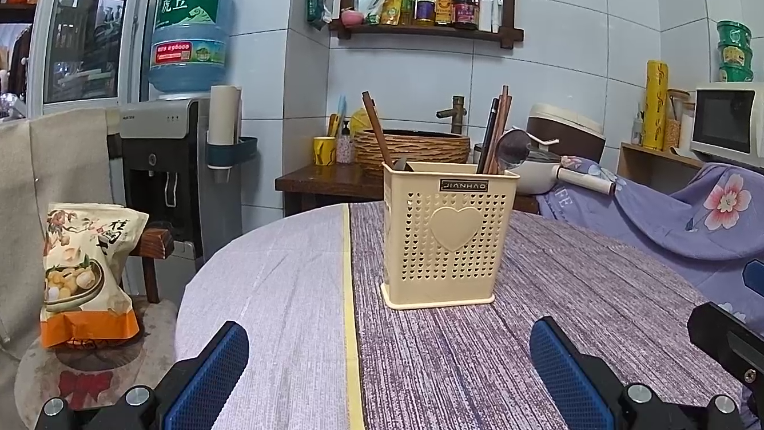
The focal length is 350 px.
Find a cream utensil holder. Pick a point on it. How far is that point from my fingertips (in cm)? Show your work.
Where the fingertips would meet: pixel (389, 312), depth ≈ 13.1 cm
Cream utensil holder: pixel (448, 236), depth ≈ 36.6 cm
Forward = object depth − fingertip depth = 36.6 − 13.1 = 23.5 cm
Right of the fingertips ≈ 6.1 cm
Down from the fingertips ≈ -1.8 cm
Distance = √(forward² + right² + down²) = √(23.5² + 6.1² + (-1.8)²) = 24.3 cm
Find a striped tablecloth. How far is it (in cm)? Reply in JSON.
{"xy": [477, 408], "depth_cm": 24.3}
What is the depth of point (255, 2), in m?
0.945
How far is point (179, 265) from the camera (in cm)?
92.7
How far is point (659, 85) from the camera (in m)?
0.990
